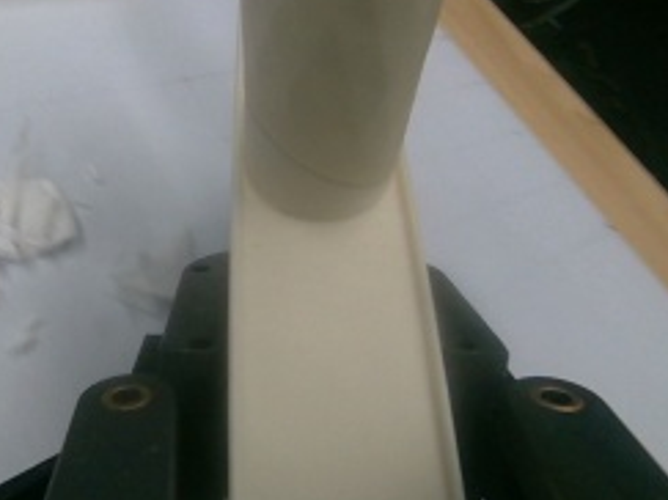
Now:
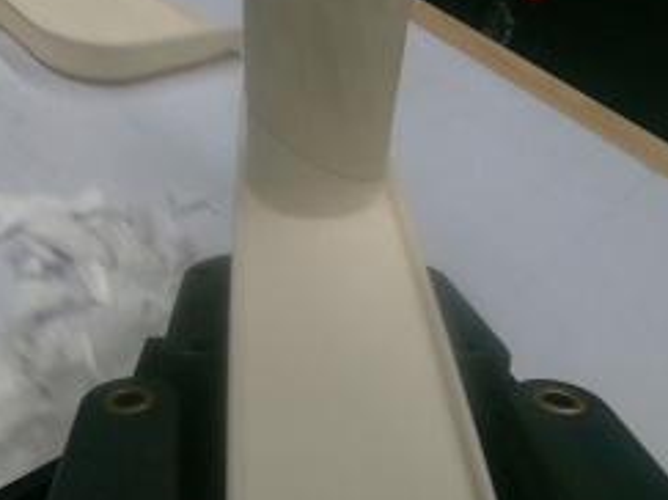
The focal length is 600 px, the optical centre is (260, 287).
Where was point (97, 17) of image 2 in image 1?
out of view
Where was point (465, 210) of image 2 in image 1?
hidden
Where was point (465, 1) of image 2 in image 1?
out of view
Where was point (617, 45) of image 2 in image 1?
out of view
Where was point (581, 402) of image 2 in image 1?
on the gripper
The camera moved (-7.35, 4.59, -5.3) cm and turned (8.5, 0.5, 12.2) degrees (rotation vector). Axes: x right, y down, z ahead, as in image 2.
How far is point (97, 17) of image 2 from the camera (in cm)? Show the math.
Same point in image 1: out of view, so can't triangulate
Depth by eye ≈ 29.7 cm
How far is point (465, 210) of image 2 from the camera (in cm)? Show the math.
Same point in image 1: hidden, so can't triangulate
Depth by eye ≈ 25.9 cm
